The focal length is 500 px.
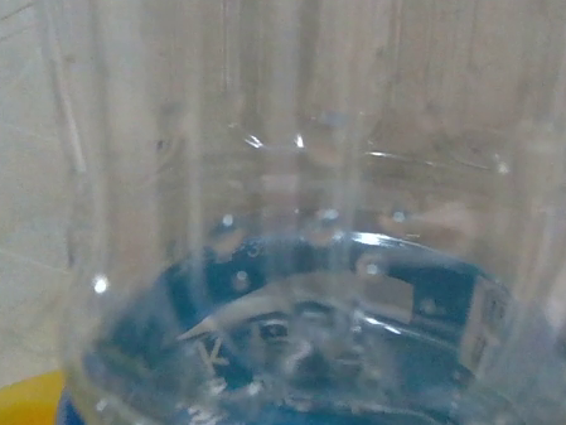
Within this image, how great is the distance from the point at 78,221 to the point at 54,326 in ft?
0.072

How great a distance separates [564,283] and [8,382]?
0.367 ft

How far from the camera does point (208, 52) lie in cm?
8.2

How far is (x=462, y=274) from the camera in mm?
95

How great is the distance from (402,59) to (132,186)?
52 millimetres

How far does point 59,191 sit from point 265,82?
0.134 feet

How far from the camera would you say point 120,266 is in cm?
9.4

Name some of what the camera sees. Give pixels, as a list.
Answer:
- clear bottle (324, 196)

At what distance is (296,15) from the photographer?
8.1 centimetres

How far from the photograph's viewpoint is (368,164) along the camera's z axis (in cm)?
8.9

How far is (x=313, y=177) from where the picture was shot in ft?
0.293

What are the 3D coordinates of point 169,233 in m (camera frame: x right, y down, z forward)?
(-0.021, 0.004, 0.092)

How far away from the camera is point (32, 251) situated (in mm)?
93

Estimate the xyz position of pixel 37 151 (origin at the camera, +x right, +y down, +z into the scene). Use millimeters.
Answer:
(-42, -10, 87)

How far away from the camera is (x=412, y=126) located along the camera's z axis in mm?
87
